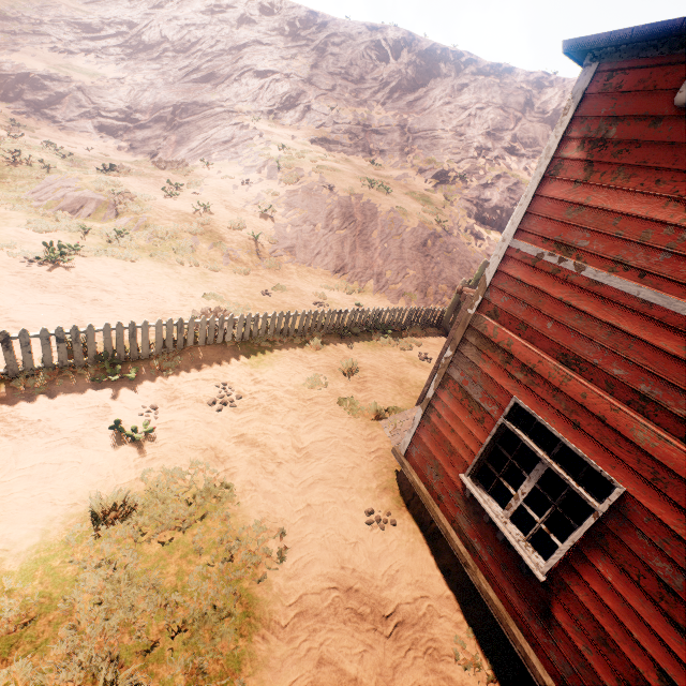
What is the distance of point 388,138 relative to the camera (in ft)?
101

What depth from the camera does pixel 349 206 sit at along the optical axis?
19391mm

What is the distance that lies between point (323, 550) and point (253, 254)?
1271 centimetres

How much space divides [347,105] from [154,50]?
2321 centimetres

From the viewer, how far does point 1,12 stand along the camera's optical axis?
33.9 meters

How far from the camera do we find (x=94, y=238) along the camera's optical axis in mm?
12773

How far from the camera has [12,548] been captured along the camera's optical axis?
425cm

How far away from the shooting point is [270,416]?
7.61 m

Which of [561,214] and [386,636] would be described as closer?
[561,214]

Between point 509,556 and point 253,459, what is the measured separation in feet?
14.4

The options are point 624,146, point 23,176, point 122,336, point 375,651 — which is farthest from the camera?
point 23,176

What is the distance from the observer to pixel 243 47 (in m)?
37.5

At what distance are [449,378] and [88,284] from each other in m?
10.3

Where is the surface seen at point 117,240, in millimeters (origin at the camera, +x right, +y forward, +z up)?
(-8546, 12992, 3877)

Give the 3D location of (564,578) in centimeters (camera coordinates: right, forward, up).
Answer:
(241, 374, -257)

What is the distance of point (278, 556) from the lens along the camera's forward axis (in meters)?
5.00

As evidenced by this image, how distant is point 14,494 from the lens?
479 cm

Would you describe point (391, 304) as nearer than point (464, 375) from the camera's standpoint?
No

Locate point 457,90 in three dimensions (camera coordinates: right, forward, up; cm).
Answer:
(1228, 3691, 2716)

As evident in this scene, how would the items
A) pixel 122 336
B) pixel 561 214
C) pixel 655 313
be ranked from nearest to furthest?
pixel 655 313 → pixel 561 214 → pixel 122 336

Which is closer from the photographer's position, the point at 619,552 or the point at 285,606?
the point at 619,552

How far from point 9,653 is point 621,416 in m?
6.59

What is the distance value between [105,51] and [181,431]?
50.0 metres
